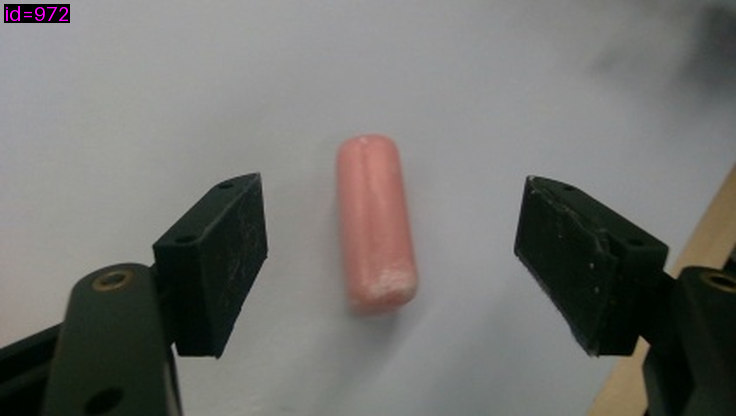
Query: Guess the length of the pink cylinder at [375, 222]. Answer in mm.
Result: 77
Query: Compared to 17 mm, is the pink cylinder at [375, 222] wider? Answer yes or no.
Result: yes
